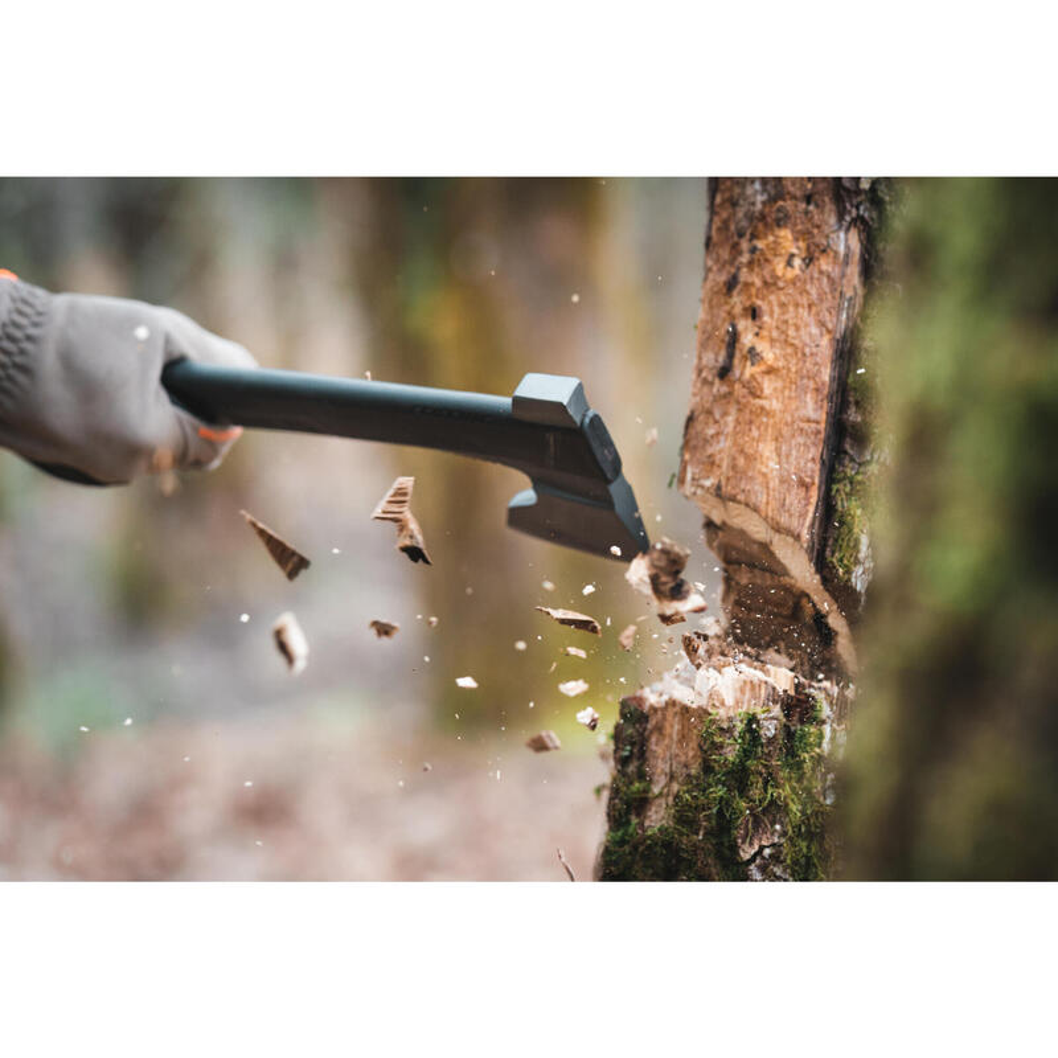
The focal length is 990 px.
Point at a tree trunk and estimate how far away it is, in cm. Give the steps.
Location: (766, 544)
Opposite edges: (718, 877), (808, 184)
Span in pixels = √((808 - 718)² + (877 - 184)²) = 699 px
True span ≈ 42.6 cm
Depth = focal length · true span / span in pixels = 990 · 42.6 / 699 = 60.3 cm
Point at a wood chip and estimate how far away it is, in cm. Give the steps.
Location: (402, 519)
Opposite edges: (392, 484), (418, 561)
Span in pixels = √((418 - 392)² + (561 - 484)²) = 81 px
True span ≈ 5.2 cm
Depth = focal length · true span / span in pixels = 990 · 5.2 / 81 = 63.6 cm
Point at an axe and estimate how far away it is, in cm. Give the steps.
Location: (459, 427)
Opposite edges: (169, 364), (630, 487)
Span in pixels = √((630 - 169)² + (487 - 364)²) = 477 px
True span ≈ 28.5 cm
Depth = focal length · true span / span in pixels = 990 · 28.5 / 477 = 59.2 cm
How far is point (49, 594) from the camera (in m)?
0.729
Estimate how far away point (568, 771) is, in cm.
64.7
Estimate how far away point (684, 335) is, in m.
0.618
